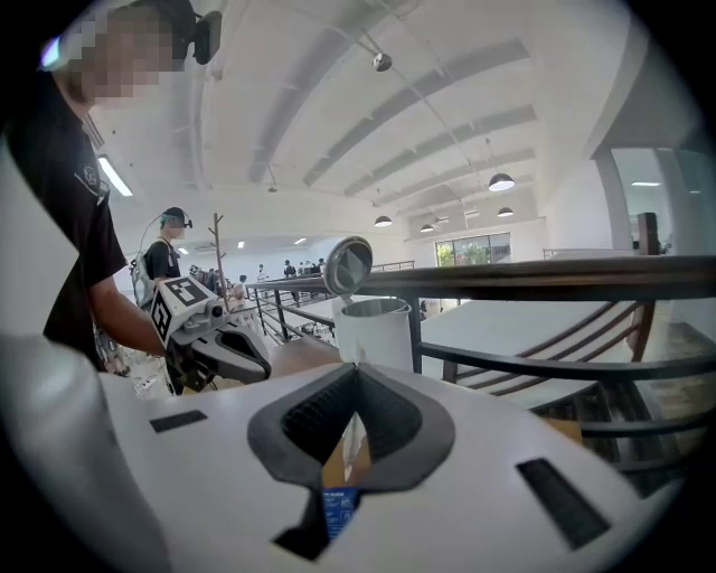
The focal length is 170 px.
* **3D dist the surface at x=338, y=174 to the surface at x=421, y=172 (metres):** 2.48
* **the surface at x=490, y=166 distance from viewpoint (metres):** 3.39
* **nearest to cam (the surface at x=226, y=190|the surface at x=239, y=149):** surface at x=239, y=149
* **the surface at x=421, y=172 z distance from camera (metres):** 4.42
* **depth reading for the surface at x=338, y=174 (metres):** 4.39
* **the surface at x=239, y=149 → the surface at x=226, y=190 length (metres):** 1.66
* **less depth (the surface at x=272, y=135 vs the surface at x=274, y=168):** surface at x=272, y=135
